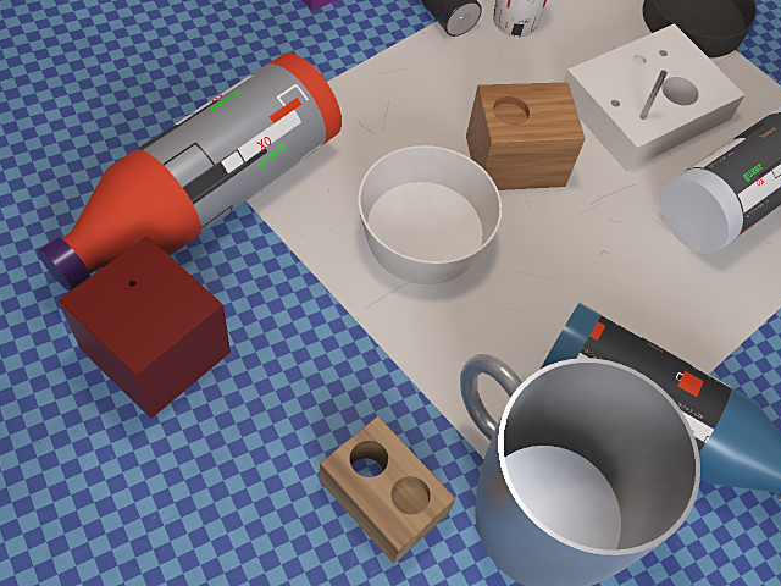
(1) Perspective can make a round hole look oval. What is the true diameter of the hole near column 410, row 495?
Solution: 0.02 metres
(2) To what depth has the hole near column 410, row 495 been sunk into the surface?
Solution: 0.01 metres
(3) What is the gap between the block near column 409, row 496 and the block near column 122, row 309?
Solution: 0.09 metres
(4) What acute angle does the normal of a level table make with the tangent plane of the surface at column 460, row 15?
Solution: 5 degrees
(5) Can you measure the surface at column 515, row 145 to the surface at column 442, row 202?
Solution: 0.06 metres
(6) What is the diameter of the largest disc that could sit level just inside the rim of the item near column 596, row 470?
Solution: 0.09 metres
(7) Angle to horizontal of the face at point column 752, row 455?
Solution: 40 degrees
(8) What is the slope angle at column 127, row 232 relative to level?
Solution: 52 degrees
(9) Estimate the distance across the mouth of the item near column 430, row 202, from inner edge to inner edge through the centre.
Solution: 0.09 metres
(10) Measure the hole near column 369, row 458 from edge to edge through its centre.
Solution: 0.02 metres
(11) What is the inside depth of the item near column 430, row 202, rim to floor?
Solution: 0.03 metres
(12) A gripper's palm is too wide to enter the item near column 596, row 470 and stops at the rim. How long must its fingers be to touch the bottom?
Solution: 0.10 metres
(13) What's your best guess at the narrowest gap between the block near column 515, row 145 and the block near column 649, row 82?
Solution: 0.03 metres
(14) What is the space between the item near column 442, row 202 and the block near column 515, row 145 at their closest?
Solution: 0.01 metres
